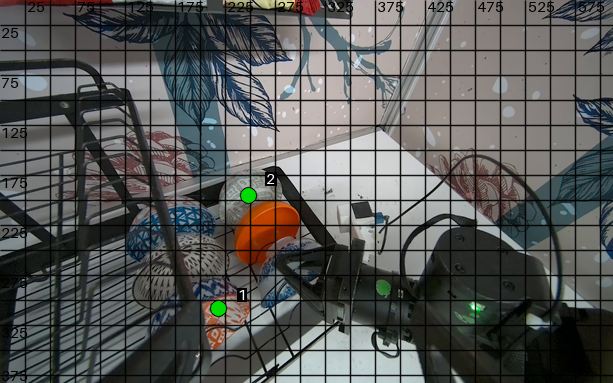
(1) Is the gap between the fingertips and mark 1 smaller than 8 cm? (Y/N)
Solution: N
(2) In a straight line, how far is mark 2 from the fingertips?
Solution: about 35.4 cm
